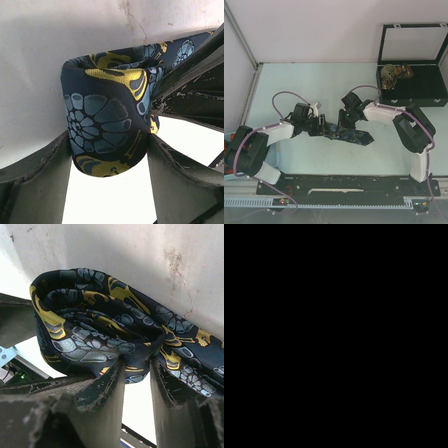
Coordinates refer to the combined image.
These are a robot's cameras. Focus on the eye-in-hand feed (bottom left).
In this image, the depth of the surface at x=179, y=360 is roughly 0.138 m.
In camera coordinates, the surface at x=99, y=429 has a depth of 0.063 m.
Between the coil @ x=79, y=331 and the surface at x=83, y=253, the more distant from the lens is the surface at x=83, y=253.
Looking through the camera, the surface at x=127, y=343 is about 0.122 m away.
